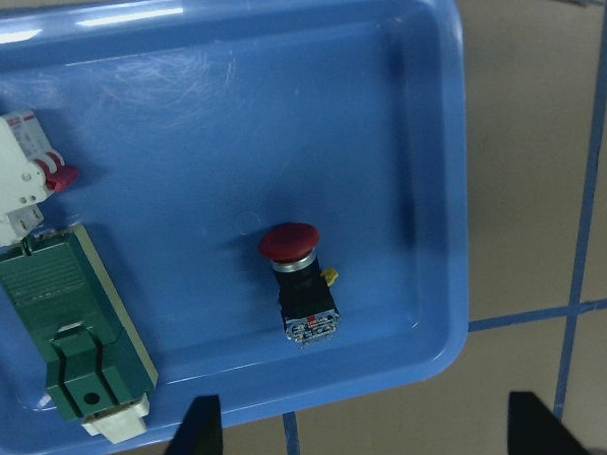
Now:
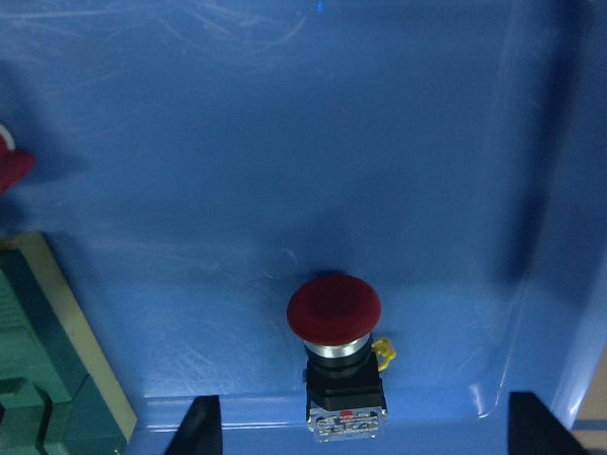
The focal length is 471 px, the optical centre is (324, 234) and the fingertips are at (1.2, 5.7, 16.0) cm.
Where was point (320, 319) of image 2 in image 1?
[280, 244]
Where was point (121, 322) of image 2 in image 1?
[141, 288]
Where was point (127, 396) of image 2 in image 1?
[149, 354]
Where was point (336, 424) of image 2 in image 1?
[305, 330]
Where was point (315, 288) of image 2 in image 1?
[274, 232]
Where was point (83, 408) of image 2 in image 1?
[124, 349]
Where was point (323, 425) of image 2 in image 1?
[297, 332]
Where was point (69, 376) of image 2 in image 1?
[112, 323]
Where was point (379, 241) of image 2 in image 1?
[311, 196]
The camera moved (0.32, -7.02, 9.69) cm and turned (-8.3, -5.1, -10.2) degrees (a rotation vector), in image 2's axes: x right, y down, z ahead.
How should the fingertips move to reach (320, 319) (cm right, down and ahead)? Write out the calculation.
In image 1: (280, 244)
Lens distortion: small
Without the rotation = (280, 244) rotated by (8.3, 5.1, 10.2) degrees = (327, 172)
Disparity in y = 172 - 319 = -147 px
Pixels from centre = 172 - 234 = -62 px
Depth = (focal length × move down - pixels from centre × move ahead) / disparity = (471 × (-7.02) - (-62) × 9.69) / (-147) = (-3306.42 - (-600.78)) / (-147) = -2705.64 / (-147) = 18.4 cm
Right of the camera = (x - centre x) × depth / focal length = (320 - 324) × 18.4 / 471 = -0.2 cm
Down from the camera = (y - centre y) × depth / focal length = (319 - 234) × 18.4 / 471 = 3.3 cm
From the fingertips = (right, down, depth) - fingertips = (-0.2, 3.3, 18.4) - (1.2, 5.7, 16.0) = (-1.4, -2.4, 2.4) cm
If I closed now, would that point be between the fingertips? no
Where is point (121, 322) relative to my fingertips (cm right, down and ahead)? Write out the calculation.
In image 1: (141, 288)
Lens distortion: small
Without the rotation = (141, 288) rotated by (8.3, 5.1, 10.2) degrees = (187, 191)
Disparity in y = 191 - 322 = -131 px
Pixels from centre = 191 - 234 = -43 px
Depth = (focal length × move down - pixels from centre × move ahead) / disparity = (471 × (-7.02) - (-43) × 9.69) / (-131) = (-3306.42 - (-416.67)) / (-131) = -2889.75 / (-131) = 22.1 cm
Right of the camera = (x - centre x) × depth / focal length = (121 - 324) × 22.1 / 471 = -9.5 cm
Down from the camera = (y - centre y) × depth / focal length = (322 - 234) × 22.1 / 471 = 4.1 cm
From the fingertips = (right, down, depth) - fingertips = (-9.5, 4.1, 22.1) - (1.2, 5.7, 16.0) = (-10.7, -1.6, 6.1) cm
If I closed now, would that point be between the fingertips? no
